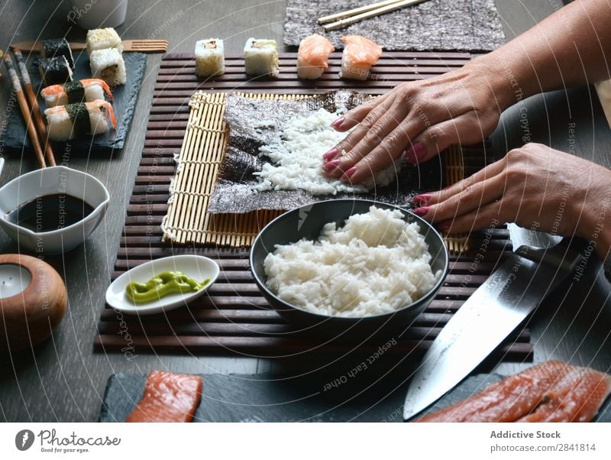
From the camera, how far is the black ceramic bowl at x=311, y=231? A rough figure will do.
The depth is 0.94 m.
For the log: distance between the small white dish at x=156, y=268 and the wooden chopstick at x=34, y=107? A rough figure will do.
That's roughly 0.28 m.
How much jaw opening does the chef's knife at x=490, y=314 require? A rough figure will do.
About 0.05 m.
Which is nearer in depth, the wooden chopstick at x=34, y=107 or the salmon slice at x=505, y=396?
It's the salmon slice.
